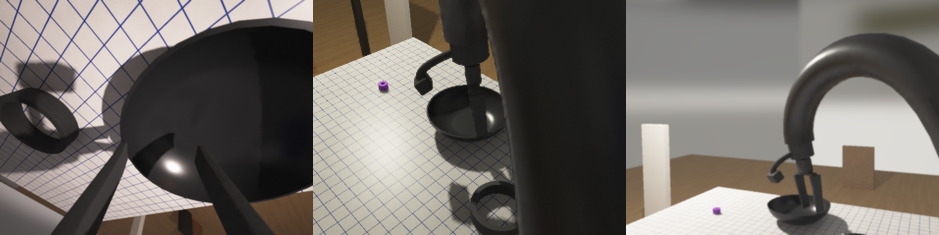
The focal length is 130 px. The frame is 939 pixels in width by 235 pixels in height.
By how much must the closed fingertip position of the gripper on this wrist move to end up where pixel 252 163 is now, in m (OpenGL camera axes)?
(0.101, -0.018, -0.019)

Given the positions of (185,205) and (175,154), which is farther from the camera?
(185,205)

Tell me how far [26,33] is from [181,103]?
0.547ft

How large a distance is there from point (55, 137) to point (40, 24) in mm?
154

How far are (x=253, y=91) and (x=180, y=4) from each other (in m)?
0.091

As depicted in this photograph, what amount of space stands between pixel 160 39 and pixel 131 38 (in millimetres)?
25

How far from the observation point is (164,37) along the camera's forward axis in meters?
0.104

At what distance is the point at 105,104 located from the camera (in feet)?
0.495

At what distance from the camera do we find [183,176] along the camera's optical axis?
0.159m

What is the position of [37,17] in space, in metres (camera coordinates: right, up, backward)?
(-0.107, 0.090, -0.113)

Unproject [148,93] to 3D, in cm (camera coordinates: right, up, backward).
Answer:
(-0.7, 2.1, -10.9)

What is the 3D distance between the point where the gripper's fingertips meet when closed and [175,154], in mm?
46

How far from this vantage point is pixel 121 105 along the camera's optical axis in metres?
0.148

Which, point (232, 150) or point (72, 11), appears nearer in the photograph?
point (72, 11)

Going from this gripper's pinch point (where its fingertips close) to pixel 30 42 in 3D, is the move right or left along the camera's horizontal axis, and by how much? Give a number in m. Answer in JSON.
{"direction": "left", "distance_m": 0.132}

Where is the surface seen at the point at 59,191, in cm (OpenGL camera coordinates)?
(-24.0, -18.4, -31.3)

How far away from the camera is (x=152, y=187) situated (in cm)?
22.8

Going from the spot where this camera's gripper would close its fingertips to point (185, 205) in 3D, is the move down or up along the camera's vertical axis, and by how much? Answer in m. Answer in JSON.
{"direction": "down", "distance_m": 0.136}

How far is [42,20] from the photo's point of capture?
0.114m

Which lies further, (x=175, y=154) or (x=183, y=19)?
(x=175, y=154)

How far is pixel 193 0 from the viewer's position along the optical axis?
90mm

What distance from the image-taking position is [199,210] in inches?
76.15

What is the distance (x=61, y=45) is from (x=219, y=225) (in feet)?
9.629

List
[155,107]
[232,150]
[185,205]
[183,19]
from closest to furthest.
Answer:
[183,19]
[155,107]
[232,150]
[185,205]

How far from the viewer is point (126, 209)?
0.985 ft

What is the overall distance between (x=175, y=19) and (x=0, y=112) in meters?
0.226

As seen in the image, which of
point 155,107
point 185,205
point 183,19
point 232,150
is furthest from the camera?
point 185,205
